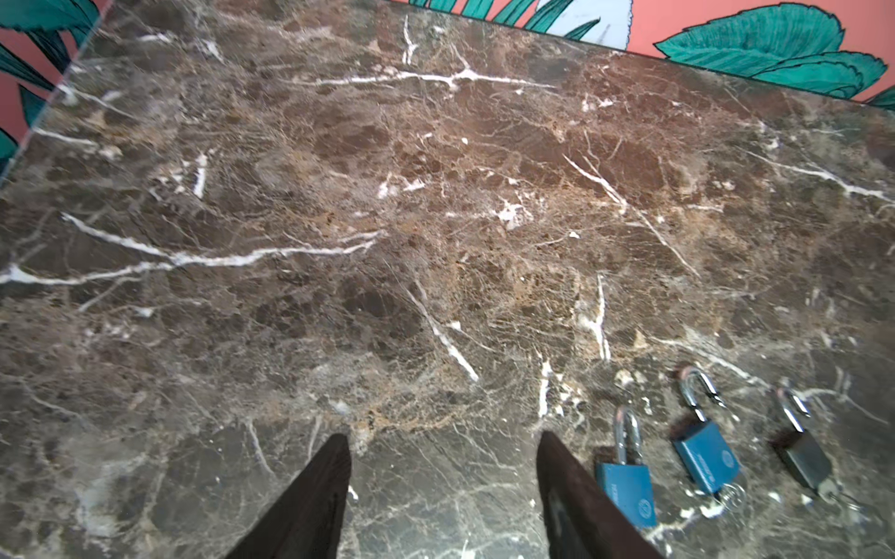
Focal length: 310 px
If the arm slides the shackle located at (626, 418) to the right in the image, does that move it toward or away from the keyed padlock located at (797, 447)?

toward

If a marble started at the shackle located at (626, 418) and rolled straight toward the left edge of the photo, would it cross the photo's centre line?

yes

